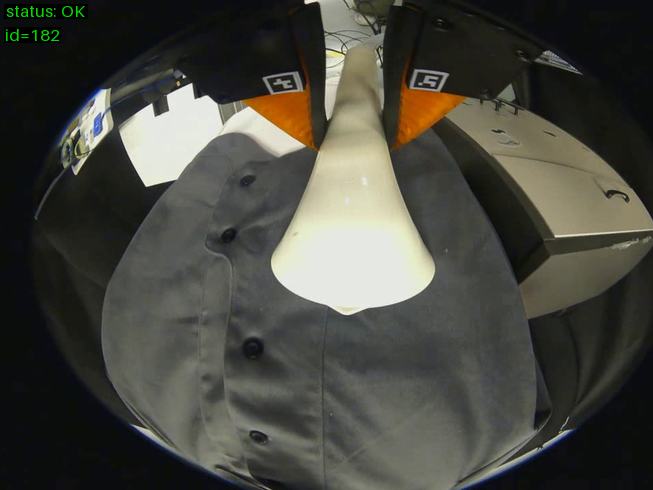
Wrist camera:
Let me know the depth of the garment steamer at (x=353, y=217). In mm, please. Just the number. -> 123
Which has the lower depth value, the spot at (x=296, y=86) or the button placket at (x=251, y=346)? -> spot at (x=296, y=86)
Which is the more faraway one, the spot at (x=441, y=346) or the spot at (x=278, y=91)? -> spot at (x=441, y=346)
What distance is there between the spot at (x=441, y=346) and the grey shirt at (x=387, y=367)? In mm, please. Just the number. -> 36
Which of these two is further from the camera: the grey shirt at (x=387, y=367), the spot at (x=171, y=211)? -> spot at (x=171, y=211)
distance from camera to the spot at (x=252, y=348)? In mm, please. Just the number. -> 132
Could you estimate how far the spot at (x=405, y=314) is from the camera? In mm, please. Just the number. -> 124
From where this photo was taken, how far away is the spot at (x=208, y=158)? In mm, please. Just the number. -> 264
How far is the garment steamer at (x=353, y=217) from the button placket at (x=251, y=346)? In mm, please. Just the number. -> 120
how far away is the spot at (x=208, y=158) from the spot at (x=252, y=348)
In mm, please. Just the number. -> 282
